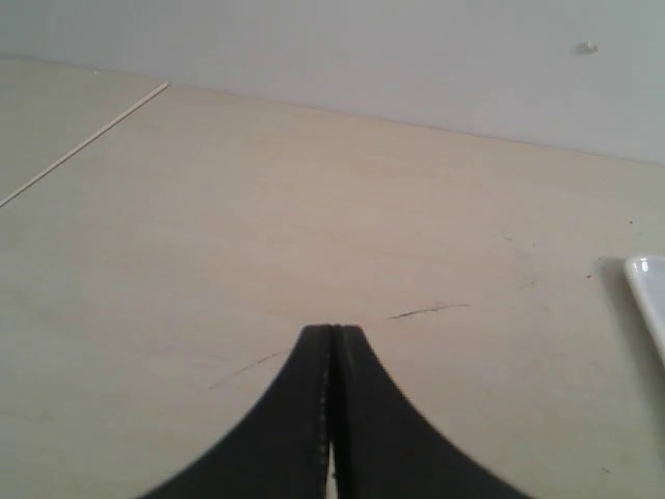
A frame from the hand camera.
is point (638, 266) behind point (189, 445) depth-wise
A: Yes
B: No
A
What's the depth of point (522, 95) in this frame?
A: 62.2 cm
B: 134.1 cm
C: 28.9 cm
A
How far are point (61, 325) and point (522, 95) from each other?
A: 54.5 cm
B: 34.3 cm
A
How far from the camera would you say point (61, 325) is?
A: 54.3 cm
B: 13.3 cm
C: 34.0 cm
D: 21.3 cm
C
